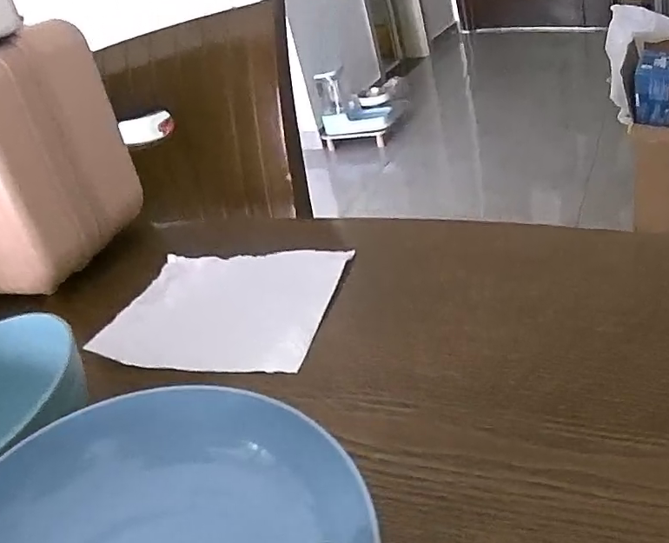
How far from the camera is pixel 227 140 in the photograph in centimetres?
72.8

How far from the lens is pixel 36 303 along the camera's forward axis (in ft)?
1.863

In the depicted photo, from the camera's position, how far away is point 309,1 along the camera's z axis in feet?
9.189

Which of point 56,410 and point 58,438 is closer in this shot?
point 58,438

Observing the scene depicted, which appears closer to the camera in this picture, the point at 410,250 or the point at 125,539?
the point at 125,539

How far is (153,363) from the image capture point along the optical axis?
1.402 ft

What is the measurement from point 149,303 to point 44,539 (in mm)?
335

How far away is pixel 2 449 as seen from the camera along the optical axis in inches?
10.81

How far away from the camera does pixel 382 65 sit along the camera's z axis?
3694 millimetres

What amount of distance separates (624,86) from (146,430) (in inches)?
77.73

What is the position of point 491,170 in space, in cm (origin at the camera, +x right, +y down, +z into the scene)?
(59.6, -40.4, 243.9)

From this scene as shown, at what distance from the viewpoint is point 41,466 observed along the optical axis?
180mm

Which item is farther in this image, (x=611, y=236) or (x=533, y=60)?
(x=533, y=60)

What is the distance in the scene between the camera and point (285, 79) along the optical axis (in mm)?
689

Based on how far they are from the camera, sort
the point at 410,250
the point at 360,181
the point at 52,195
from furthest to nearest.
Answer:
the point at 360,181 > the point at 52,195 > the point at 410,250

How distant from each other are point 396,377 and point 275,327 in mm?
104

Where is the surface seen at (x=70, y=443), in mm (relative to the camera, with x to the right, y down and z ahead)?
(-83, 51, 185)

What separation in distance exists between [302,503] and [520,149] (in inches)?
101.51

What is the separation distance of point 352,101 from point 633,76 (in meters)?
1.584

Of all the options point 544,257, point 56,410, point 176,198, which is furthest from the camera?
point 176,198

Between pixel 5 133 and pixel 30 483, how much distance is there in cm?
38.9

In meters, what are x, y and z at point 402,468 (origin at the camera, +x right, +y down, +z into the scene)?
(0.033, 0.094, 0.300)

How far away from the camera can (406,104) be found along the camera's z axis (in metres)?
3.277
